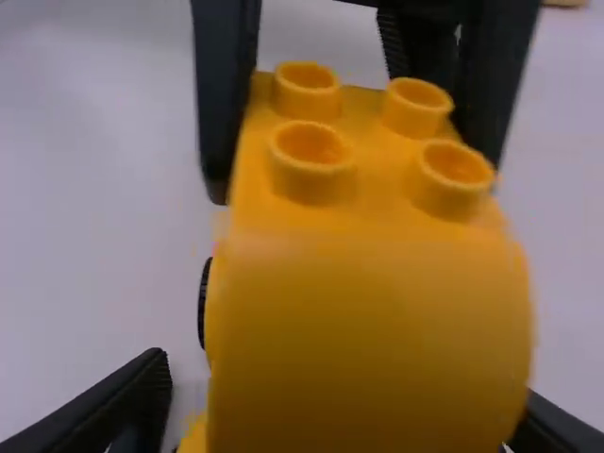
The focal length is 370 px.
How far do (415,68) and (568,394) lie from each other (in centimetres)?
10.2

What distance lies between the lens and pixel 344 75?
0.225 metres

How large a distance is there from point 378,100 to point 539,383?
0.099m

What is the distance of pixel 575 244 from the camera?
145mm

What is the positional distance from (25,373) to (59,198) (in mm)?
71

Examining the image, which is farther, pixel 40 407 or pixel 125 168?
pixel 125 168

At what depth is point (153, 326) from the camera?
114mm

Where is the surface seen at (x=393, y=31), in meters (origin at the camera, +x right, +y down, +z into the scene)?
(0.023, -0.050, 0.092)

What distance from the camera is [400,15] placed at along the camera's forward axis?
0.307ft

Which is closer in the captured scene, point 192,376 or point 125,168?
point 192,376

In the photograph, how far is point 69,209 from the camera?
0.143 metres

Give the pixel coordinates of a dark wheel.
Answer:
(203, 302)

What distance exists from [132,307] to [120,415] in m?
0.051

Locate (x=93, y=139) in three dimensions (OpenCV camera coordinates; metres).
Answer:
(-0.098, -0.043, 0.171)

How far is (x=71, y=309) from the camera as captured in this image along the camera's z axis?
0.116 m

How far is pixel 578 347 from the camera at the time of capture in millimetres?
117

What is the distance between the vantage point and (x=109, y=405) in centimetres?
6.8

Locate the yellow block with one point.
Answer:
(363, 322)

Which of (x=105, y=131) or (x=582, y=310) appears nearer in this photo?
(x=582, y=310)
